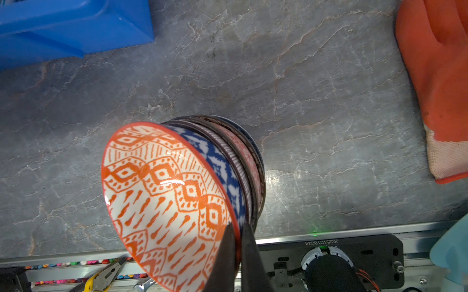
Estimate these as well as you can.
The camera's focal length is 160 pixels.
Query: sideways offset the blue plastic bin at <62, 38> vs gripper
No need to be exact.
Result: left 7 inches
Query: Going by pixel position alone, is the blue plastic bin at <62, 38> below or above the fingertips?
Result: above
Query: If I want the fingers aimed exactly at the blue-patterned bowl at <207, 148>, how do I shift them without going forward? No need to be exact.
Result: left 1 inch / up 2 inches
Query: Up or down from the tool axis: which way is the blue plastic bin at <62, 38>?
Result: up
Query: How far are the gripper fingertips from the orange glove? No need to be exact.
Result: 11 inches
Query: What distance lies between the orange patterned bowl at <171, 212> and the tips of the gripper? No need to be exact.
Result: 3 inches
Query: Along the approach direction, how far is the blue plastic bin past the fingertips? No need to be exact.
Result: 5 inches
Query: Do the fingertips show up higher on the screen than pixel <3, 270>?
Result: yes
